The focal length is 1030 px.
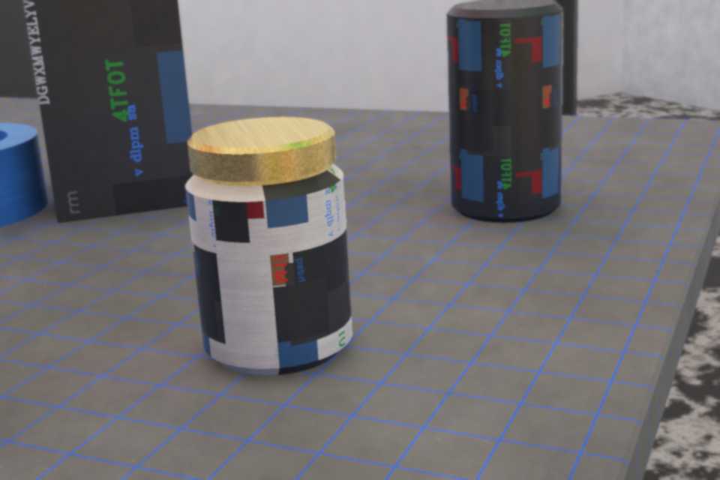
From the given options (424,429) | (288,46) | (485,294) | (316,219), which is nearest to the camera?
(424,429)

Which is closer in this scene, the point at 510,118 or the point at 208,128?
the point at 208,128

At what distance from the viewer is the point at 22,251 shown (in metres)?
0.593

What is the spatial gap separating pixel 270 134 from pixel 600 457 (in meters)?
0.175

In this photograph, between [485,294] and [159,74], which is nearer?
[485,294]

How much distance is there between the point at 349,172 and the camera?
0.725m

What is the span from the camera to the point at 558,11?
1.866 feet

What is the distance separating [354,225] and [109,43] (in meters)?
0.185

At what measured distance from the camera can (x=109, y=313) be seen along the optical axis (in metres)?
0.495

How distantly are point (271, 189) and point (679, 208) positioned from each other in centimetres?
30.9

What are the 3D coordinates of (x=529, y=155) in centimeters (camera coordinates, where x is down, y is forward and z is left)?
(-4.8, 58.1, -9.6)

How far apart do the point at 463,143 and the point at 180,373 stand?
24.0cm

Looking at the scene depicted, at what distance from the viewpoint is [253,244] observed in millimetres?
396

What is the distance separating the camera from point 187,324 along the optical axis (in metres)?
0.476

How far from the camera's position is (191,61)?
12.819ft

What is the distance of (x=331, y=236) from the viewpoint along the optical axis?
409 mm

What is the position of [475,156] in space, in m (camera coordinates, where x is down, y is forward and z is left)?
(-0.048, 0.587, -0.066)
